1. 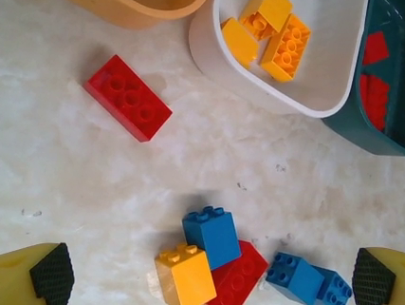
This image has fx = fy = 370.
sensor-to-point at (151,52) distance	32 cm
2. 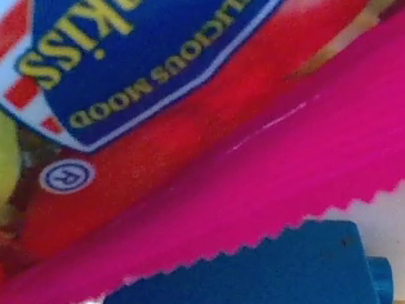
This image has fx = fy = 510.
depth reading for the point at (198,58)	5 cm
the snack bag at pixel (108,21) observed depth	4 cm
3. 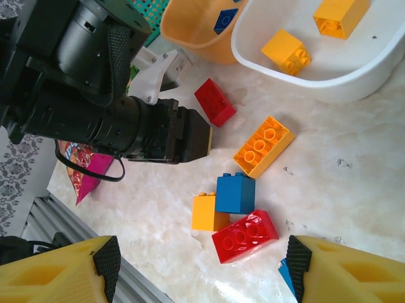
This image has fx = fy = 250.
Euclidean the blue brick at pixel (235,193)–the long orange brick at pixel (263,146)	6 cm
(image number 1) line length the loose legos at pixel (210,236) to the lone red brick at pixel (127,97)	13 cm
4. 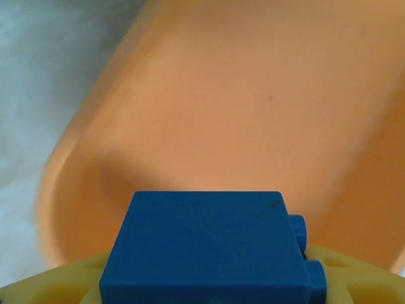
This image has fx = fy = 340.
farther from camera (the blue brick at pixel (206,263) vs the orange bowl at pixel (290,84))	The orange bowl
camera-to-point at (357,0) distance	20 cm
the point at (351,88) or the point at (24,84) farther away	The point at (351,88)
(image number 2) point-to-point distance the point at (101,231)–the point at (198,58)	3 cm
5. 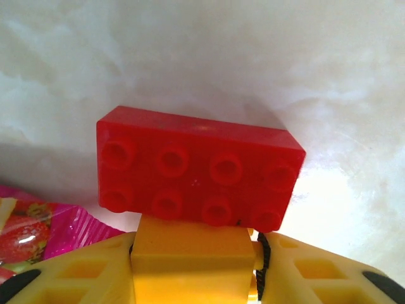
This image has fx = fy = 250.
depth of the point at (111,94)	9 cm
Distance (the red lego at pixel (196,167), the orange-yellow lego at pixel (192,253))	3 cm
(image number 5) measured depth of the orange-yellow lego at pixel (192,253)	8 cm
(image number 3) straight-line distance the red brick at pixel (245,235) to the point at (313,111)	15 cm
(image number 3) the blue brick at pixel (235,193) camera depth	26 cm
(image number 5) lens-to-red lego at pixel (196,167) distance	8 cm
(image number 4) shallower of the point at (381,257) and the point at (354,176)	The point at (381,257)
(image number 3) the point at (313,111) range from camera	26 cm
